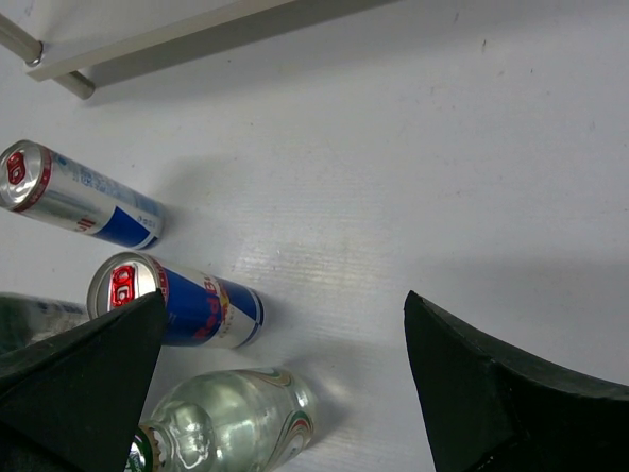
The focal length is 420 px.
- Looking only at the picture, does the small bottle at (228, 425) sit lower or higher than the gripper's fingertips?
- lower
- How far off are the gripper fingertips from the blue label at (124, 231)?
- approx. 25.8 centimeters
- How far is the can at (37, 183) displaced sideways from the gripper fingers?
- 17.3 centimeters to the left
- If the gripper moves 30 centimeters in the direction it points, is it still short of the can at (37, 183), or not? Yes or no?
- no
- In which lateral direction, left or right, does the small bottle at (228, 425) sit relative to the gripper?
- left
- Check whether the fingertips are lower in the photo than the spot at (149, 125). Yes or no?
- yes
